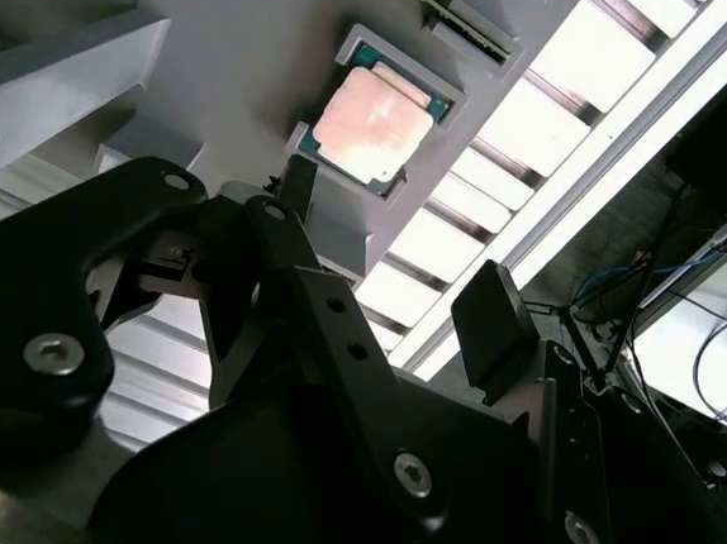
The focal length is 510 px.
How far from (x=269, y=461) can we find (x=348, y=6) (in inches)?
7.66

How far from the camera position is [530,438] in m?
0.087

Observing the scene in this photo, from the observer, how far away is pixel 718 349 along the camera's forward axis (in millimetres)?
1276

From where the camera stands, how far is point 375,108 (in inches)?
8.44

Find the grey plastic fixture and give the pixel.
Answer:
[210,25]

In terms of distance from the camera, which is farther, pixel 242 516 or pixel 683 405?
pixel 683 405

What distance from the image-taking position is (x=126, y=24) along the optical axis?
0.186 metres

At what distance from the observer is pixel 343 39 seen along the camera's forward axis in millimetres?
213

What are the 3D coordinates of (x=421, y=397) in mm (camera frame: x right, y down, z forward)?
(10, 21, 84)

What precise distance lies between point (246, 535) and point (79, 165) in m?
0.246

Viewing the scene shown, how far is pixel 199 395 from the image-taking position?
1.149ft

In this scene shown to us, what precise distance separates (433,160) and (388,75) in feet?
0.166

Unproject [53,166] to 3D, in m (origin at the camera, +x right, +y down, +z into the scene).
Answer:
(-0.158, -0.054, 0.252)

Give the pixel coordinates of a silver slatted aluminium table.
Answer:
(527, 127)

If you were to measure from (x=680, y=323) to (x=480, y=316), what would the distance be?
132.3 cm

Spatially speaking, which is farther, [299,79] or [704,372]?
[704,372]

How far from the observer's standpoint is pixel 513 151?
0.812ft

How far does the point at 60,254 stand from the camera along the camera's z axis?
0.074 metres

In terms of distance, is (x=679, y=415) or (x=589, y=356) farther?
(x=679, y=415)
